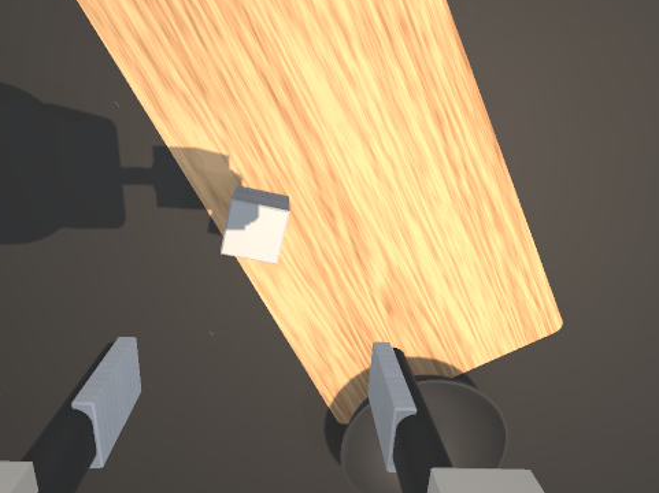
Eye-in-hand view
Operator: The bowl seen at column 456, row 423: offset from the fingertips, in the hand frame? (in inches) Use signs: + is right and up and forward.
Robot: 7.1, -9.3, 7.8
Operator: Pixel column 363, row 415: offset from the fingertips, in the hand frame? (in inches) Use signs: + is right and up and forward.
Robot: 3.3, -8.6, 7.5
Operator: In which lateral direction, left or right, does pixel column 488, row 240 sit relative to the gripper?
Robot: right
